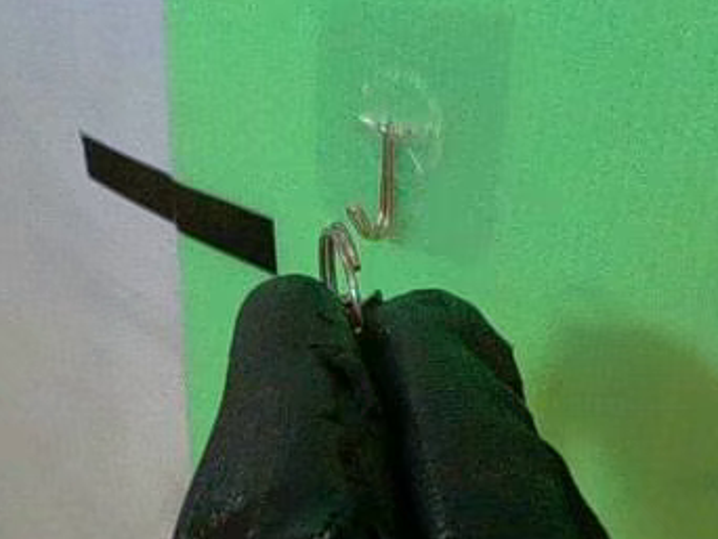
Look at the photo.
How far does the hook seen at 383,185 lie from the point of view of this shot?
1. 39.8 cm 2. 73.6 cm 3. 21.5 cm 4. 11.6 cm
3
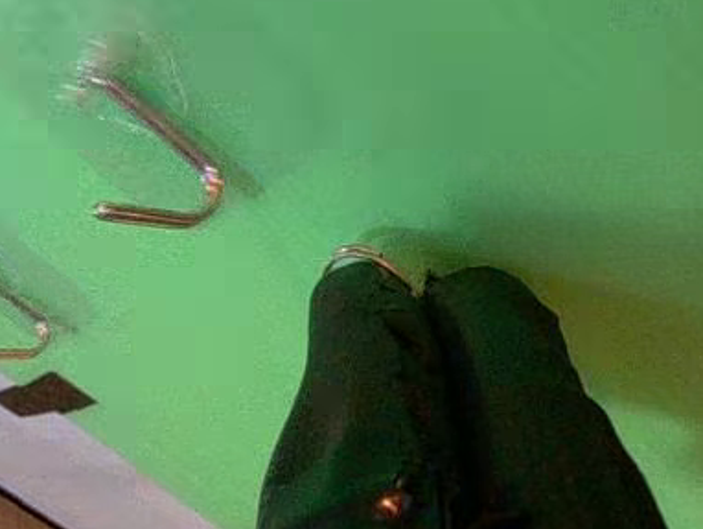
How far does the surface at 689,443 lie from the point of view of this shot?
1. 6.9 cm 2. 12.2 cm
2
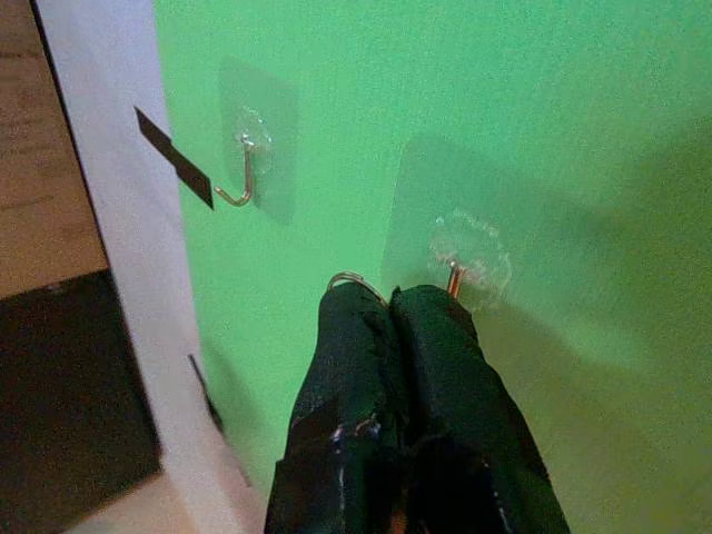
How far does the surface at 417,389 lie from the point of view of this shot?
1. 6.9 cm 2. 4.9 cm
1
